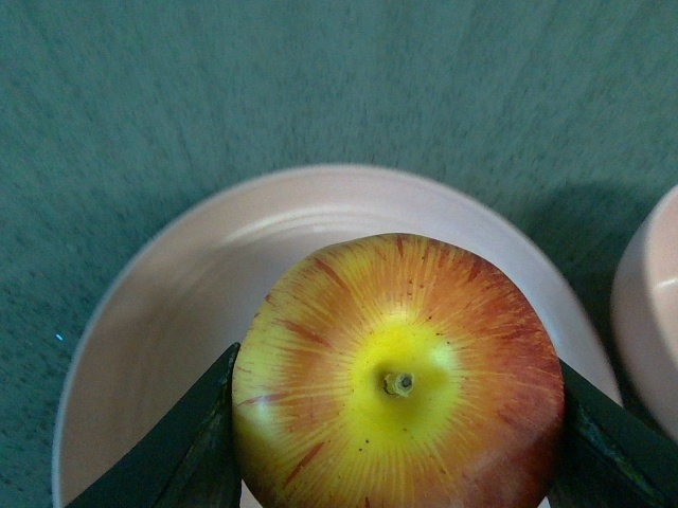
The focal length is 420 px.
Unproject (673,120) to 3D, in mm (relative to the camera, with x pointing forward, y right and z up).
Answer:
(270, 216, 90)

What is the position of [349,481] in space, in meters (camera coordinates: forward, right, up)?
(0.069, 0.002, -0.036)

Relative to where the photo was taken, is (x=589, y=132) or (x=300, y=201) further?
(x=589, y=132)

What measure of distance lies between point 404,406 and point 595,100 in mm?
286

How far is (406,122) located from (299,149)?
0.07 m

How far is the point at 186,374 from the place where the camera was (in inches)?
6.73

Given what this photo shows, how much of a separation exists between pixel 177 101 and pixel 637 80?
0.30m

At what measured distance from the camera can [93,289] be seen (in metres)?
0.19

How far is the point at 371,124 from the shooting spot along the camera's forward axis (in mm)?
252

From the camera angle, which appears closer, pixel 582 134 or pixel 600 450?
pixel 600 450

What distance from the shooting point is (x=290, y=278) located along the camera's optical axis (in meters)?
0.09

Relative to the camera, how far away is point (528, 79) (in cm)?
28.0

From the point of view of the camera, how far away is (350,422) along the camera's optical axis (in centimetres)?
7.3

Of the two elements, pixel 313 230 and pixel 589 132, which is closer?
pixel 313 230

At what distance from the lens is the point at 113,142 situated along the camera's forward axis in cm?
23.6

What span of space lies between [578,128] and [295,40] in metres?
0.19

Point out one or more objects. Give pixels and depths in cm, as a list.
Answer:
- plate [192,307]: 18.0 cm
- apple [397,375]: 7.6 cm
- bowl [648,307]: 14.3 cm

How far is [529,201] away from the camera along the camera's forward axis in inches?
9.14
